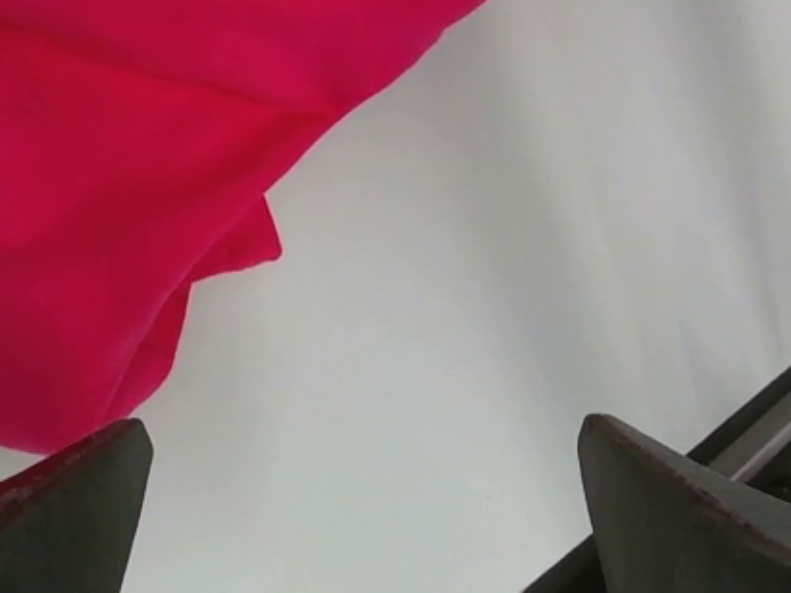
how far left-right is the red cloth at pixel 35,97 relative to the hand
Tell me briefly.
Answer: Estimate: 9.6 centimetres to the left.
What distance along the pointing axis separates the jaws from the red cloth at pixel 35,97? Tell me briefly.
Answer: 11.6 centimetres forward.
